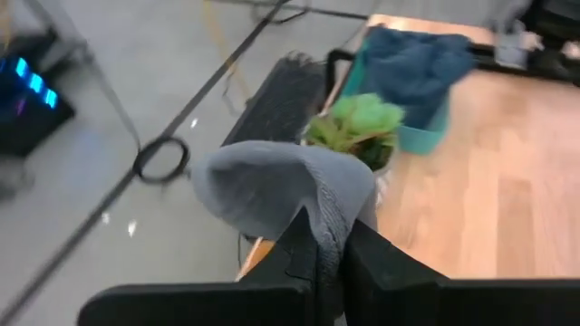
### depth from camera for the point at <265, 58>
2.218 m

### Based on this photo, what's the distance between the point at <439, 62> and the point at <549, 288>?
0.542 m

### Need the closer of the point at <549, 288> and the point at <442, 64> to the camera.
the point at <549, 288>

